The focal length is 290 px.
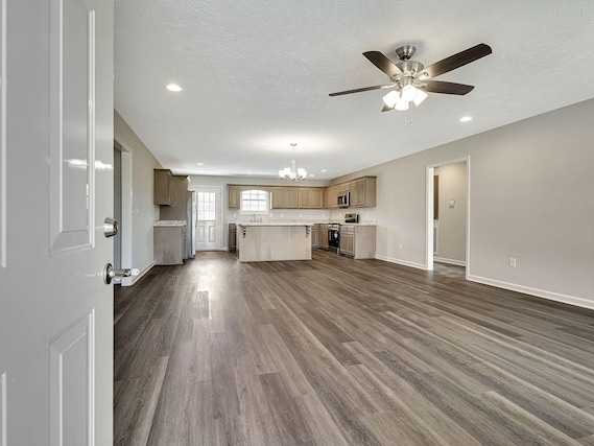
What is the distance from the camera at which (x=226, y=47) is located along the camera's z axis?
2296 mm

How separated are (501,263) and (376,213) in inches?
137

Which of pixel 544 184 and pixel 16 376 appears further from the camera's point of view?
pixel 544 184

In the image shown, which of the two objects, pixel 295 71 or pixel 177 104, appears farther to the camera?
pixel 177 104

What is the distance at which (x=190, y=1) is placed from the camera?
1818 millimetres

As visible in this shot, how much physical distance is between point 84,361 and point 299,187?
907 cm

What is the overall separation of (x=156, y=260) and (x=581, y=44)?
683 cm

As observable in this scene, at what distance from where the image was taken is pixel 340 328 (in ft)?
8.75

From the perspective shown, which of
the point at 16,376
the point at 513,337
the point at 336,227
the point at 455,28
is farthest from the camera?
the point at 336,227

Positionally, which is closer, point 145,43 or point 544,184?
point 145,43

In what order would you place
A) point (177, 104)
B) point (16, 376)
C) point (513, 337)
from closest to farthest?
point (16, 376)
point (513, 337)
point (177, 104)

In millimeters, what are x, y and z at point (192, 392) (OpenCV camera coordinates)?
(-605, 978, 1676)

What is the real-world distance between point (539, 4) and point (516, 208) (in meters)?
2.97

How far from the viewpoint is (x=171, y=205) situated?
6.95 metres

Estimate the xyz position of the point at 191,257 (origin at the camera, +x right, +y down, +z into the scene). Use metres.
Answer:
(-2.71, 0.88, 7.43)

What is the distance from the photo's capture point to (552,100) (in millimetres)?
3397

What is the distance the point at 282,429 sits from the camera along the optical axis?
1.40 meters

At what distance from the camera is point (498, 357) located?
214 centimetres

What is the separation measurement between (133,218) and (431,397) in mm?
4593

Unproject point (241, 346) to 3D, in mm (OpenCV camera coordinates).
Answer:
(-434, 964, 2269)

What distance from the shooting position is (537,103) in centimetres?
348

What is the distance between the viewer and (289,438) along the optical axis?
4.41 ft

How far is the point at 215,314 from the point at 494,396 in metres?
2.38
